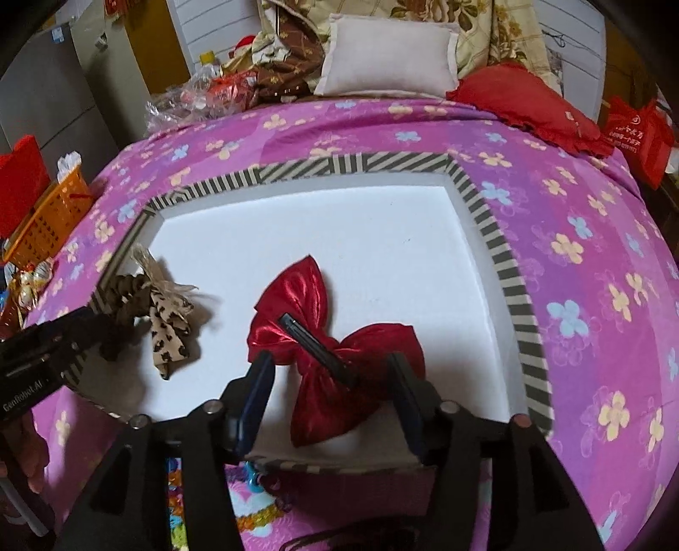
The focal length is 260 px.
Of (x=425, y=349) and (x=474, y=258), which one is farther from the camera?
(x=474, y=258)

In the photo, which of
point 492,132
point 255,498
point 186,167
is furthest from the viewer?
point 186,167

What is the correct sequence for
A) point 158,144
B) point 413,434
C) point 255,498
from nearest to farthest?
point 413,434
point 255,498
point 158,144

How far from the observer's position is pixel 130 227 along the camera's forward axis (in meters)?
0.214

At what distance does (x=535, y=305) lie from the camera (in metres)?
0.140

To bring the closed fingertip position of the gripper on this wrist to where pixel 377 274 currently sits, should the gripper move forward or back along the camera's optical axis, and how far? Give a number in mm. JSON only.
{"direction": "forward", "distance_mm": 43}

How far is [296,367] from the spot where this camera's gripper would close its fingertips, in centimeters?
2.5

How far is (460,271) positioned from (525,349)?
0.076 meters

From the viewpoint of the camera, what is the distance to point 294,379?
0.458 ft

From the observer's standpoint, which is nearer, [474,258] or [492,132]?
[474,258]

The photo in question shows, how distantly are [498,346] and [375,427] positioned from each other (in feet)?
0.280

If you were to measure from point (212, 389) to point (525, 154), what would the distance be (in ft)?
1.487

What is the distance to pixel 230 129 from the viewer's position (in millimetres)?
440

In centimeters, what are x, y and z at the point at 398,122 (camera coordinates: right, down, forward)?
(10.7, -25.5, 32.5)

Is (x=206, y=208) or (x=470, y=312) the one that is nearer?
(x=470, y=312)

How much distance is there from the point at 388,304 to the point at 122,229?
0.380 metres

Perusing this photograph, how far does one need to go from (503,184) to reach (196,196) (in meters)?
0.332

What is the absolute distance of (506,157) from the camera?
0.822 ft

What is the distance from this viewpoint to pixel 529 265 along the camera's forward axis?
0.516 ft

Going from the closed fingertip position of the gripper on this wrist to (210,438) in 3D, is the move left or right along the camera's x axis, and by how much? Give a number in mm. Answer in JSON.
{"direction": "left", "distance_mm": 33}

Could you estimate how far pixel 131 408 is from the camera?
13.8 centimetres

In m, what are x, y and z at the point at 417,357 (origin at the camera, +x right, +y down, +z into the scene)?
(0.047, 0.036, 0.128)

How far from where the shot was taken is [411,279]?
0.544 ft

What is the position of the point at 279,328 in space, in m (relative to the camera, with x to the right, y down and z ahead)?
(-0.026, 0.021, 0.137)

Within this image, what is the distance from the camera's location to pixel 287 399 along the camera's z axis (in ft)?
0.439

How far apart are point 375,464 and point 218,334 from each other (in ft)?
0.418

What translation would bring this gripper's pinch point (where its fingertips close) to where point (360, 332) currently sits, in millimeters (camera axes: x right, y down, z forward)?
(16, -14, 6)
